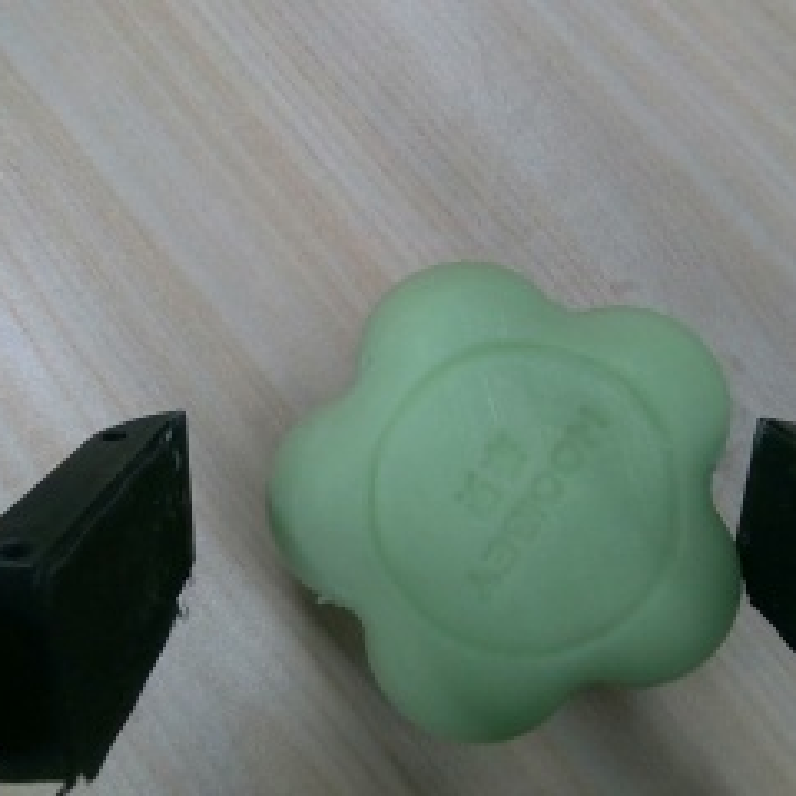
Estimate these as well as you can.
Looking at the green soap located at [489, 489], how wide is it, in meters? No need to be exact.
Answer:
about 0.06 m
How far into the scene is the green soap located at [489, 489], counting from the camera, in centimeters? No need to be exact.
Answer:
about 9 cm
